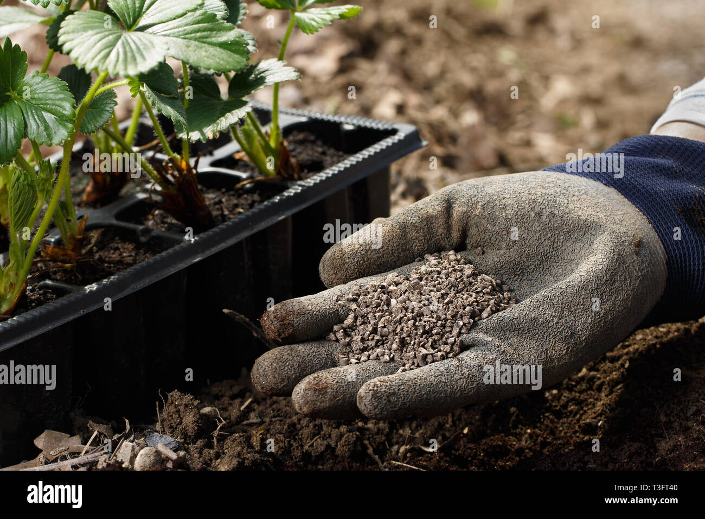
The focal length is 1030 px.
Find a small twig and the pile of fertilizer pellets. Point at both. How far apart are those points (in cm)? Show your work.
Small twig: pixel (70, 462), depth ≈ 45.5 cm
Pile of fertilizer pellets: pixel (418, 312), depth ≈ 48.0 cm
Gap in the image plane ≈ 16.8 cm
Depth gap = 48.0 - 45.5 = 2.5 cm
Total distance = √(gap in the image plane² + depth gap²) = √(16.8² + 2.5²) = 17.0 cm
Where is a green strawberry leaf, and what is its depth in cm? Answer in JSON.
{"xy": [46, 108], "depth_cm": 44.2}
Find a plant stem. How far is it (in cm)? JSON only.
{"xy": [60, 181], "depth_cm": 47.4}
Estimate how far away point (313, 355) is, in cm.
46.9
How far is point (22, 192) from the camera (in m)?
0.466
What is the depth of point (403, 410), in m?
0.438
